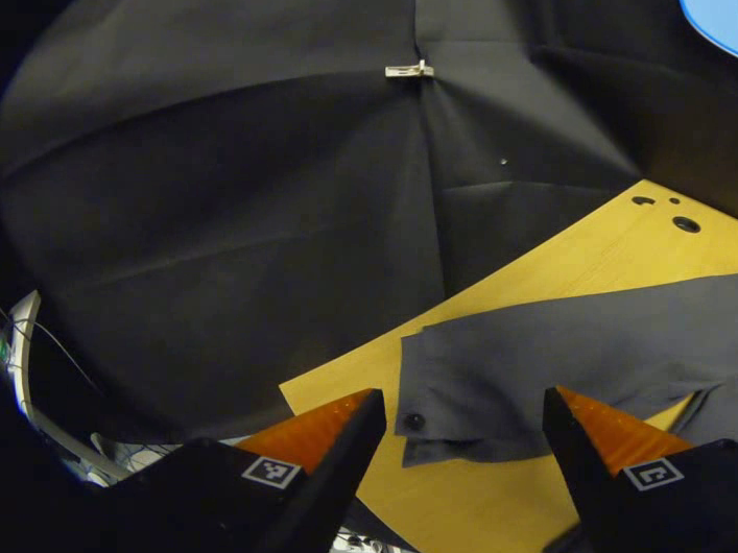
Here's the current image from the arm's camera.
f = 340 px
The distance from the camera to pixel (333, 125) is 545 millimeters.
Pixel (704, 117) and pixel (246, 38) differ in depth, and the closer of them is pixel (704, 117).
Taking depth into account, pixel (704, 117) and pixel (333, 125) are 651 millimeters apart.
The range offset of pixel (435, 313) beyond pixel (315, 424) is 216 millimeters.
